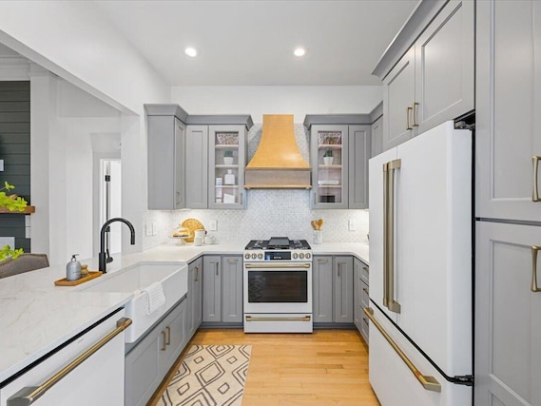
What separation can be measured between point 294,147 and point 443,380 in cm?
288

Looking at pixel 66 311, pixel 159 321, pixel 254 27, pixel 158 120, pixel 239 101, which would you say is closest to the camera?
pixel 66 311

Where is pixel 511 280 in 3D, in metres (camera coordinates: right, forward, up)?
(0.79, 0.98, -0.25)

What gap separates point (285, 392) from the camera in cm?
231

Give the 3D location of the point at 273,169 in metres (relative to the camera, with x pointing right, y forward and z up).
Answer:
(0.04, 3.64, 0.40)

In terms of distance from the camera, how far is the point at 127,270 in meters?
2.49

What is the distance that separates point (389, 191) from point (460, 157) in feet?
1.78

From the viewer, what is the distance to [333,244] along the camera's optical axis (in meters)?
3.86

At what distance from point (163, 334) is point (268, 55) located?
272 cm

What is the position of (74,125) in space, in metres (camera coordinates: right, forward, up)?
(-2.25, 3.58, 0.89)

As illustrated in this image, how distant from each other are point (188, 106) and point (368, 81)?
7.55ft

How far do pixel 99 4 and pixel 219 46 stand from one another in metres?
1.01

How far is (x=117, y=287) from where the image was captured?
2333 millimetres

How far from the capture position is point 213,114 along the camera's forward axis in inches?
153

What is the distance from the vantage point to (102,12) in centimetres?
243

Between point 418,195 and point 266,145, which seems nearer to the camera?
point 418,195

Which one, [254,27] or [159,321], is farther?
[254,27]

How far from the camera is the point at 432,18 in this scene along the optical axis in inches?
58.0

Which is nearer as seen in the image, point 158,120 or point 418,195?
point 418,195

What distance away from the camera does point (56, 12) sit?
1.93 metres

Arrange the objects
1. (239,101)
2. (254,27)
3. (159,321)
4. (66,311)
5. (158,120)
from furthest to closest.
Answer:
(239,101) → (158,120) → (254,27) → (159,321) → (66,311)

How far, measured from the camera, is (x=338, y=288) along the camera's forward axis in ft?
11.1

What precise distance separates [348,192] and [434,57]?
2277 mm
